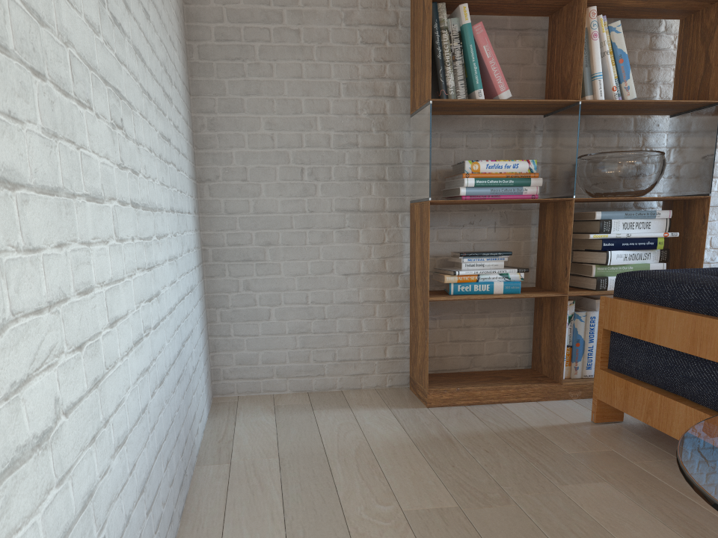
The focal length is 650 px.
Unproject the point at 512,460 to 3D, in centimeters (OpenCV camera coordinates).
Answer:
(55, 68, 226)

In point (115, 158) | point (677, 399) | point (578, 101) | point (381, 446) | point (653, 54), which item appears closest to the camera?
point (115, 158)

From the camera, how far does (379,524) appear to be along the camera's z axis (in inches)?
69.4

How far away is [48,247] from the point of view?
870mm

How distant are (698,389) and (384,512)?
3.58ft

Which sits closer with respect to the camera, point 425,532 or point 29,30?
point 29,30

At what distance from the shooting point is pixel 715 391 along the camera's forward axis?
1996 mm

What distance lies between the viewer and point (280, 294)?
3.25m

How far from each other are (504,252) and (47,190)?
246 cm

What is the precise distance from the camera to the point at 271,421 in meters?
2.79

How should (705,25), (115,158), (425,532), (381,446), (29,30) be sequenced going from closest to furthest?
1. (29,30)
2. (115,158)
3. (425,532)
4. (381,446)
5. (705,25)

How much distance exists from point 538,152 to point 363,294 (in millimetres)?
1112

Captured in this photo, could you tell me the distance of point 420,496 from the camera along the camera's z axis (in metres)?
1.96

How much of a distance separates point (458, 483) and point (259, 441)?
868mm

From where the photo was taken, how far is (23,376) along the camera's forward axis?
2.38 ft

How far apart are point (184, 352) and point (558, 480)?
1.33 meters

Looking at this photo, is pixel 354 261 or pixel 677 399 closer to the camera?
pixel 677 399

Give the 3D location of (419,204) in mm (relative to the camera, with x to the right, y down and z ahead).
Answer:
(276, -285, 3070)

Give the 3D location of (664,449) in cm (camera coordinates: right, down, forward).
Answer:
(114, 66, 236)

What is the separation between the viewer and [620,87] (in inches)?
122

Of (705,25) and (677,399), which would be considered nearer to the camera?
(677,399)

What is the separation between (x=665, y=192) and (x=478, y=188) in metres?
1.11

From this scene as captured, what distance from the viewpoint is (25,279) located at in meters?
0.77
